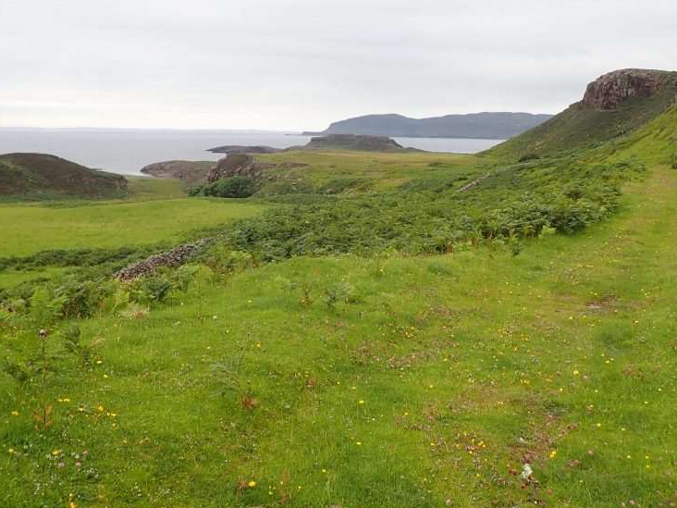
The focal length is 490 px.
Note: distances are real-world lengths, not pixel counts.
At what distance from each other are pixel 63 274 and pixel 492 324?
31660mm

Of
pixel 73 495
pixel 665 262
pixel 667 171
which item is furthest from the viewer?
pixel 667 171

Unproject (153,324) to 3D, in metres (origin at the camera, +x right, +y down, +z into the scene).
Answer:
(-5.61, 2.13, 15.16)

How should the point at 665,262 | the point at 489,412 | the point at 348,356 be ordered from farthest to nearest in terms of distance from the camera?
the point at 665,262
the point at 348,356
the point at 489,412

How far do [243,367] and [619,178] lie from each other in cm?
4400

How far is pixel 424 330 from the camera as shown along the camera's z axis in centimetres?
1613

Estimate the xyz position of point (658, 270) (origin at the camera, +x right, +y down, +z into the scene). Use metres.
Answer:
(13.52, 0.69, 20.41)

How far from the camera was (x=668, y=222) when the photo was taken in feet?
91.6

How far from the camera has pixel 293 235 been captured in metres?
40.9

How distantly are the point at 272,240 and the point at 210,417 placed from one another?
2904 centimetres

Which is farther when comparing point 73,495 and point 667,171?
point 667,171

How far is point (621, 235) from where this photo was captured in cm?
2654

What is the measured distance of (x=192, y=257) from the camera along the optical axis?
3704 centimetres

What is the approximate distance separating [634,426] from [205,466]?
887 centimetres

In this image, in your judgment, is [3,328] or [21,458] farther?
[3,328]

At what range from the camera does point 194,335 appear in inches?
556

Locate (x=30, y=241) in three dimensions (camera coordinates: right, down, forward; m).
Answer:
(-28.58, -1.17, 46.21)

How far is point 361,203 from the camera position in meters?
61.7

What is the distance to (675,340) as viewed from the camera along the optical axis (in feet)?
45.0

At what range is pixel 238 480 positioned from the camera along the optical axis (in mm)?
8662

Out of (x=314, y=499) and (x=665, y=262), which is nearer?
(x=314, y=499)

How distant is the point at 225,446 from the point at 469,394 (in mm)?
6047

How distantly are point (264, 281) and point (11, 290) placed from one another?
888 inches
